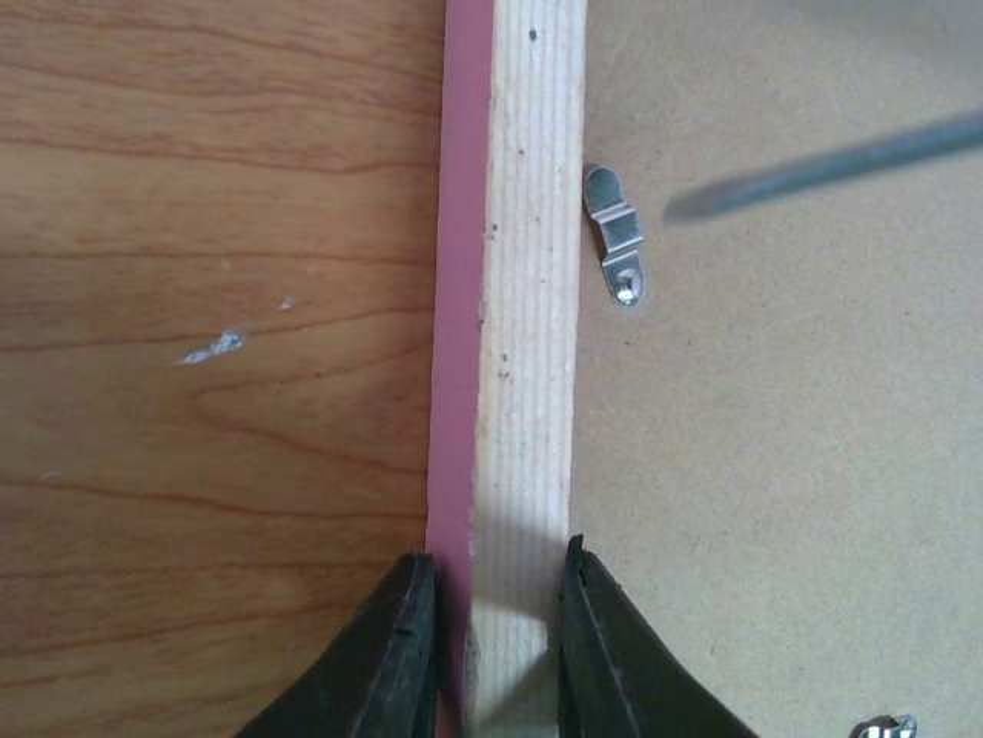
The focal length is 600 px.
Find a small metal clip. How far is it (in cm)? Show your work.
Pixel: (616, 234)
Edge pixels: (598, 167), (637, 301)
Size in pixels = √((637 - 598)² + (301 - 167)²) = 140 px
Real size ≈ 2.5 cm
Depth = focal length × real size / size in pixels = 600 × 2.5 / 140 = 10.7 cm
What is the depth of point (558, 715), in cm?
8.5
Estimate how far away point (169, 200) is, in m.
0.08
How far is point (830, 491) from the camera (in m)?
0.13
